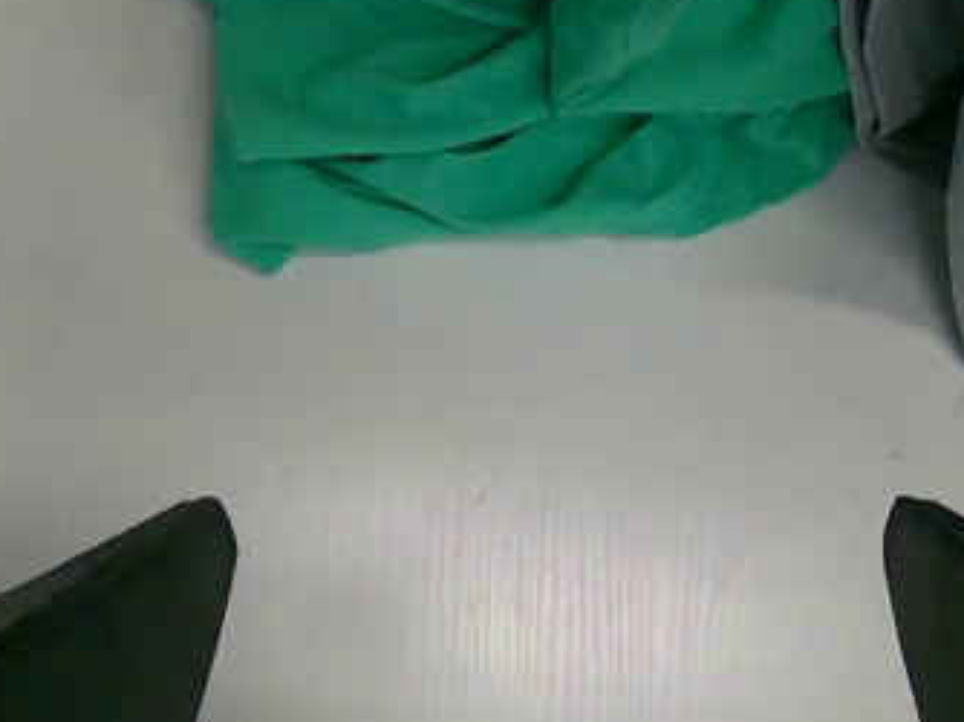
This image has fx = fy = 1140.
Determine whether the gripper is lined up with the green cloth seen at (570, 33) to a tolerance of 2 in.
no
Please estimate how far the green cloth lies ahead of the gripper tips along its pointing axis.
8.3 in
